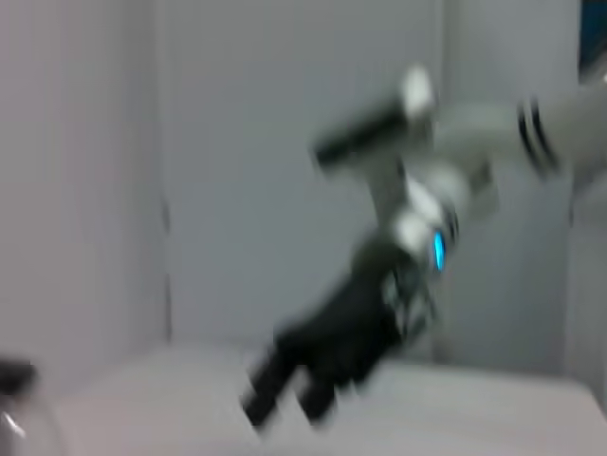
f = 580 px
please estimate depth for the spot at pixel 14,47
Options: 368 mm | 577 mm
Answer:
577 mm
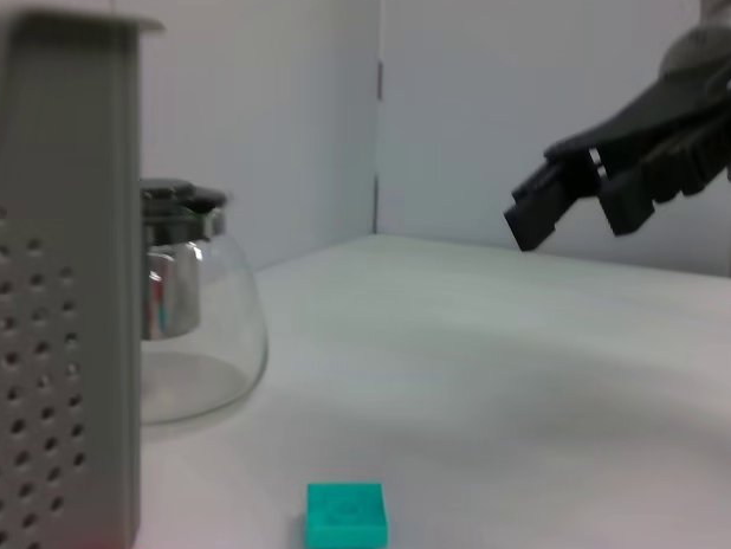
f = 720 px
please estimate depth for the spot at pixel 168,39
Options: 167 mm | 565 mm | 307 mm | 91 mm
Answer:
565 mm
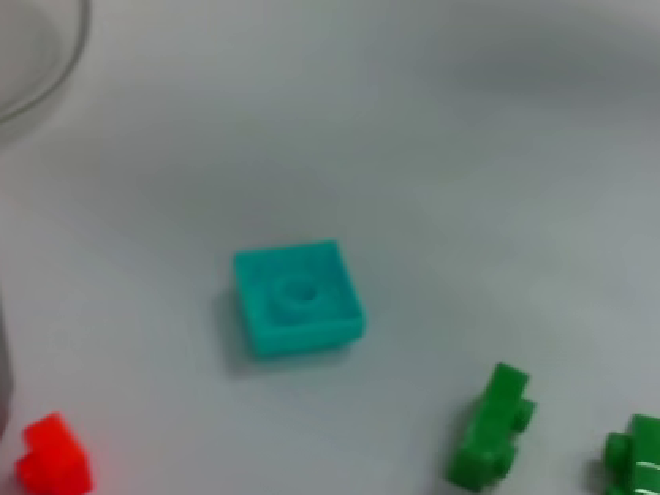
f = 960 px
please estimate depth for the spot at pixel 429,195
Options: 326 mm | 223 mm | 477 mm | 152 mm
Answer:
326 mm
